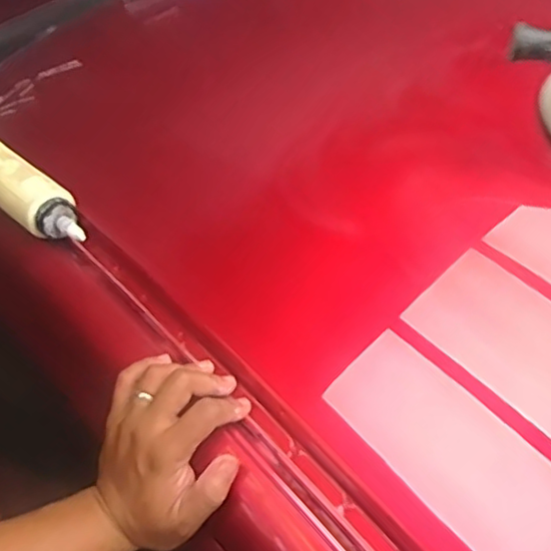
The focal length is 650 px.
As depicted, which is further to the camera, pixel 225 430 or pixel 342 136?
pixel 342 136

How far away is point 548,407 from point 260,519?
0.312 metres

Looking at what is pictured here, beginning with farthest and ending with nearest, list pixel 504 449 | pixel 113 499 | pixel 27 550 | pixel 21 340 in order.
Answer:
pixel 21 340 → pixel 504 449 → pixel 113 499 → pixel 27 550

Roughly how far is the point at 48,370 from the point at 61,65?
59.80 inches

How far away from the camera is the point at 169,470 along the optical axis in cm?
48.1

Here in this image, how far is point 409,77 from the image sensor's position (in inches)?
29.21

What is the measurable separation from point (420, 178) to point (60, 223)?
14.61 inches

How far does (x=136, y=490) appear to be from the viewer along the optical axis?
1.614 feet

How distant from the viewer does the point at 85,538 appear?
48.2 cm

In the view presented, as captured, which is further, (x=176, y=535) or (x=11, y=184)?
(x=11, y=184)

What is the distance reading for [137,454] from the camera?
493 millimetres

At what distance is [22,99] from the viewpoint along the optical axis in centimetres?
114.7

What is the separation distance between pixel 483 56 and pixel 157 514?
0.614 meters

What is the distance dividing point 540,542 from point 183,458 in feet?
1.147

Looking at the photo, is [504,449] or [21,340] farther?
[21,340]

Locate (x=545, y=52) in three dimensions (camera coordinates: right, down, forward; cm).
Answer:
(24.8, -20.5, 59.2)

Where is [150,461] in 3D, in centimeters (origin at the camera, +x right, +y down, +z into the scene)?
(-9.4, 13.9, 48.7)

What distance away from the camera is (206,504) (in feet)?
1.559

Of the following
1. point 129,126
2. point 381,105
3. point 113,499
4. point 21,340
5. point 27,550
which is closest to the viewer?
point 27,550

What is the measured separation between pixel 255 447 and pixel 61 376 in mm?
2046

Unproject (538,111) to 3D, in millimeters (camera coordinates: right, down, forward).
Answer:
(284, -178, 698)

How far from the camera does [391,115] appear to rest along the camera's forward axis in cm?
70.2

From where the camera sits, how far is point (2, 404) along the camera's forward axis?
2381mm
